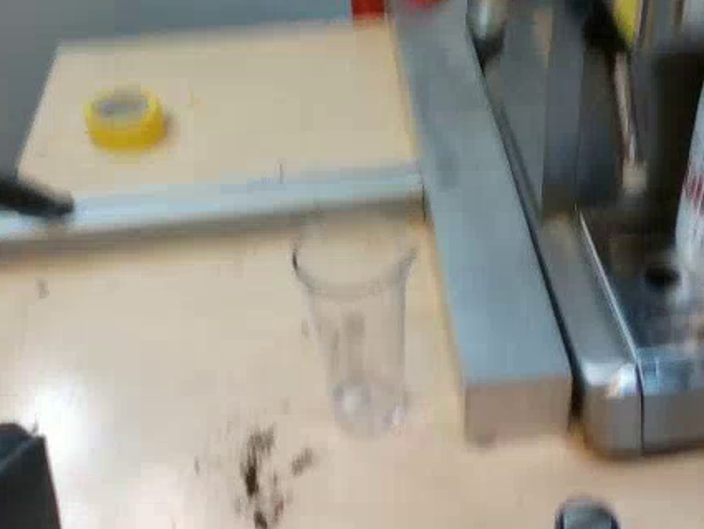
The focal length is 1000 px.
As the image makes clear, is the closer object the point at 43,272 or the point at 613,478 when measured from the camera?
the point at 613,478

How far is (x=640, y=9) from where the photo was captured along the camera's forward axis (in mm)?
345

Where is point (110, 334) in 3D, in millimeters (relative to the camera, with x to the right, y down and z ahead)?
(-141, 41, 589)

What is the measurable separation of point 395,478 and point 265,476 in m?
0.065

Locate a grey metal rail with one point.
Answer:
[477,221]

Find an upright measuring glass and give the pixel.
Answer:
[356,329]

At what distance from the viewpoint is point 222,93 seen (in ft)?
2.552

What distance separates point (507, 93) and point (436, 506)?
10.54 inches

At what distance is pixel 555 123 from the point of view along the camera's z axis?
0.511 meters

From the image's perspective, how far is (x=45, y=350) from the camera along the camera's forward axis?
58.4cm

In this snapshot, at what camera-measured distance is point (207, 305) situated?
1.970 ft

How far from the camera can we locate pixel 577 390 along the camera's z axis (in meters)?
0.484

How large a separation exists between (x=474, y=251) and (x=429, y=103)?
15.2 cm

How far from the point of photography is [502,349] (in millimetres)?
489

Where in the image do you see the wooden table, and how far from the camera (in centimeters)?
[154, 387], 55.6 centimeters

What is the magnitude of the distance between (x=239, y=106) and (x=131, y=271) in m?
0.188

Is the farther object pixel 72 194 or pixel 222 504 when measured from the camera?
pixel 72 194

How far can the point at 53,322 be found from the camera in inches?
23.65

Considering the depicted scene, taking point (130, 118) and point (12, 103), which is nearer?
point (130, 118)

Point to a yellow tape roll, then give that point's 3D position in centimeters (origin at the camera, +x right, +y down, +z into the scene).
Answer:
(126, 116), at (-16.1, -10.6, 72.4)

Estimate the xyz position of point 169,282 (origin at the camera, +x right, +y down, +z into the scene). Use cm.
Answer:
(-11.2, 1.1, 61.9)
